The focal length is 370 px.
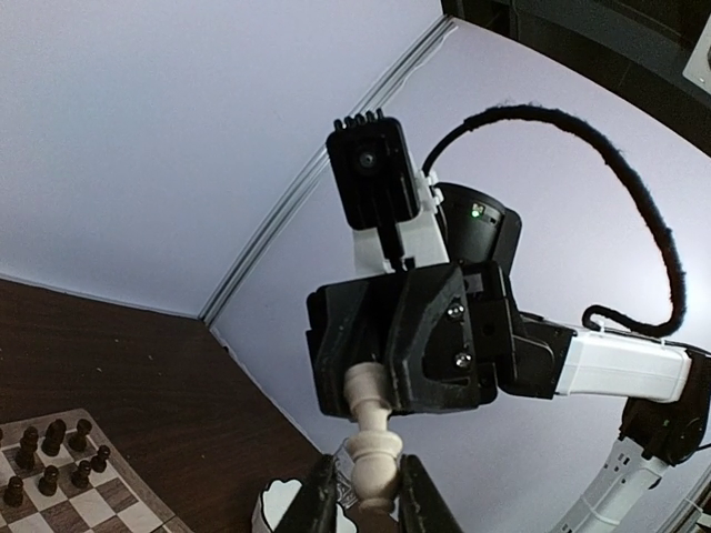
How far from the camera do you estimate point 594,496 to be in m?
0.310

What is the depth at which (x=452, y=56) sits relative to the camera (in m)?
0.775

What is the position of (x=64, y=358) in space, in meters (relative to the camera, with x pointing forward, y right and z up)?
(0.347, -0.365, -0.098)

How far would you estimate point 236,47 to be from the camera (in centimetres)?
48.7

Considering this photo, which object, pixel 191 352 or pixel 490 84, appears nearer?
pixel 191 352

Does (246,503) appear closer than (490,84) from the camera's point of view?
Yes

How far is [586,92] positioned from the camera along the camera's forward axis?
0.649 m

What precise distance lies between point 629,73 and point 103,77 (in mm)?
2704

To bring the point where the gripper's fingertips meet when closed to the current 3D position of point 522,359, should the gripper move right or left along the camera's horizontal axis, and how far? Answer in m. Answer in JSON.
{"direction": "right", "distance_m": 0.104}

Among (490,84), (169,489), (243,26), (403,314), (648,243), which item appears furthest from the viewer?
(490,84)

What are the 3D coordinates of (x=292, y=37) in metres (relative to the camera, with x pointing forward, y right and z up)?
(0.552, -0.127, 0.418)

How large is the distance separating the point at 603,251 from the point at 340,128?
60.9 centimetres

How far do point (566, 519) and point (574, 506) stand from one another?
0.059ft

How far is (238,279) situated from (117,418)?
1.580ft

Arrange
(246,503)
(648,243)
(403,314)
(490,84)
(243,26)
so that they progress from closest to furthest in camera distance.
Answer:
(403,314), (246,503), (243,26), (648,243), (490,84)

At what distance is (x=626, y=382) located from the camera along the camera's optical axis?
26.3 cm

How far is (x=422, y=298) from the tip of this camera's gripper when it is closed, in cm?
6.2

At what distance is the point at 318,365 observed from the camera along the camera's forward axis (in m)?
0.105

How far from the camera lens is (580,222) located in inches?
23.86

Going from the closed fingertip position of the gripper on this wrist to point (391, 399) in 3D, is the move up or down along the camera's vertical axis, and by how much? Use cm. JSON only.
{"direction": "up", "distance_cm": 2.0}

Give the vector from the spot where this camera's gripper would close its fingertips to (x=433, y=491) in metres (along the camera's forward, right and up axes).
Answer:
(-0.020, 0.014, 0.005)

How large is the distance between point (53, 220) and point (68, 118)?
0.150 m

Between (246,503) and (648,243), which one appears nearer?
(246,503)

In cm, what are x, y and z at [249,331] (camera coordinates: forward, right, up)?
(77.1, -24.9, -11.6)

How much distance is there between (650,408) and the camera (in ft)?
1.009

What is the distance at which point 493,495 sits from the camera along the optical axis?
552mm

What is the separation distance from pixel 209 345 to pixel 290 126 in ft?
1.502
